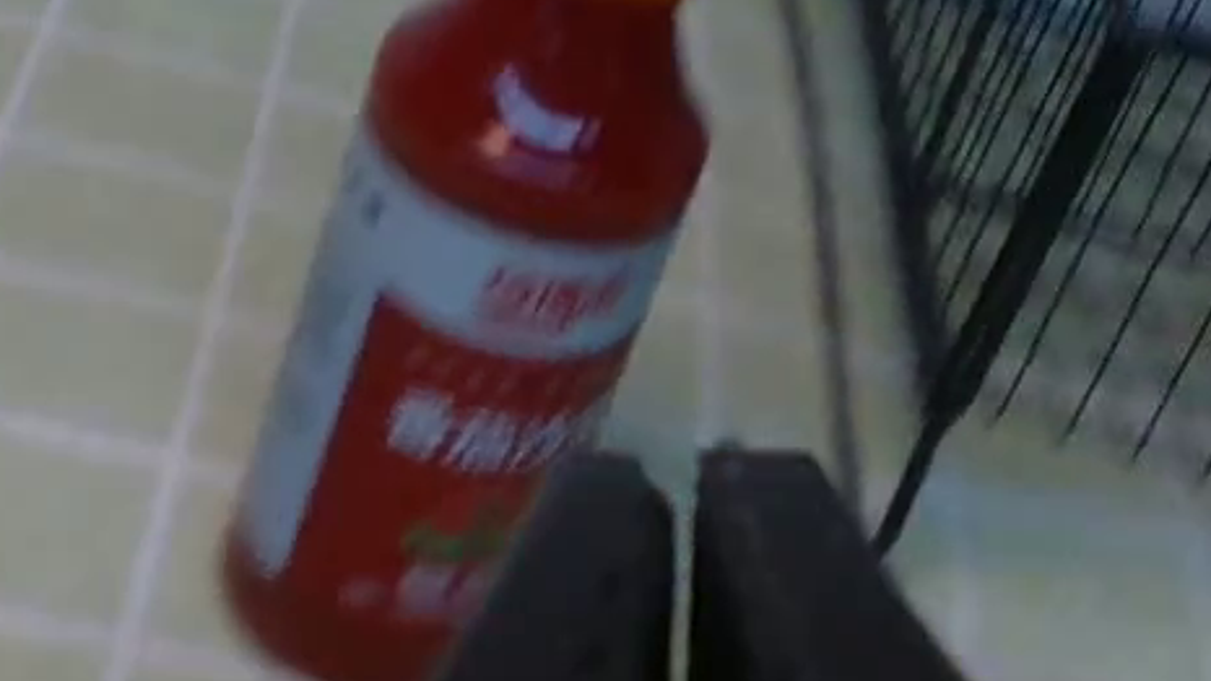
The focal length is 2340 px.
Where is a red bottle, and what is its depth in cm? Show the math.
Pixel: (531, 144)
Edges: (373, 75), (689, 196)
Size in the image = sqrt((689 - 373)^2 + (196 - 75)^2) = 338 px
Physical size ≈ 4.8 cm
Distance from the camera = focal length * physical size / size in the image = 2340 * 4.8 / 338 = 33.2 cm
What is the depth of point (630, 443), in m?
0.436
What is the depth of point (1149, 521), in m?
0.468
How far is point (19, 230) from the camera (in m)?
0.432
